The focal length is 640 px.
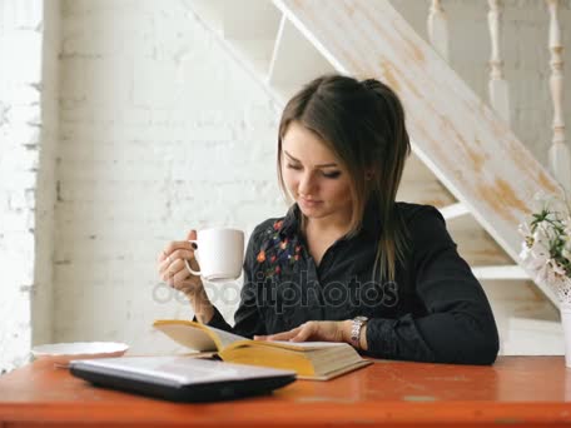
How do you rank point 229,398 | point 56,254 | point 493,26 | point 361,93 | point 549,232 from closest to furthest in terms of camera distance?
point 229,398, point 549,232, point 361,93, point 493,26, point 56,254

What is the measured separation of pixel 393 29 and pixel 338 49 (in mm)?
171

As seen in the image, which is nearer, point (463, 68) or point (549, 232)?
point (549, 232)

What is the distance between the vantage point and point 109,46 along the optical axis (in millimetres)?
2331

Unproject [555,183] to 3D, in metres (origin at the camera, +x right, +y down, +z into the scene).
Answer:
(0.76, -0.09, 1.80)

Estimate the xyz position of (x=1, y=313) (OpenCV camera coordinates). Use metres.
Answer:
(-0.88, 0.31, 1.97)

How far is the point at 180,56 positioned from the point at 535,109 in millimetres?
1387

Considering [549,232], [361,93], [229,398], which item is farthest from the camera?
[361,93]

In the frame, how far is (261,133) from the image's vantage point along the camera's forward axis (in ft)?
7.70

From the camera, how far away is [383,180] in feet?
4.77

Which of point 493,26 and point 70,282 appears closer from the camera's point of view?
point 493,26

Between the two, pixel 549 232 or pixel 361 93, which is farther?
pixel 361 93

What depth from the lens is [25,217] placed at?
2005mm

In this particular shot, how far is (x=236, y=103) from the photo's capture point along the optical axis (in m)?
2.35

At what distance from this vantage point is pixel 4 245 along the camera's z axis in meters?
1.98

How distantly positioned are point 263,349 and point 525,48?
212cm

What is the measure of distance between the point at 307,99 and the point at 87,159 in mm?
1192

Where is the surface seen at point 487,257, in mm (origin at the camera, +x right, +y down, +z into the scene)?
(721, 154, 2287)

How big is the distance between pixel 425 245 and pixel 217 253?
1.52ft

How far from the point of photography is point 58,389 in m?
0.73

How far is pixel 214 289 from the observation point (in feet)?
7.43

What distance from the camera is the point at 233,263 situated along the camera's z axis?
1.16m

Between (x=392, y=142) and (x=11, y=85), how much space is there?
1.28 metres
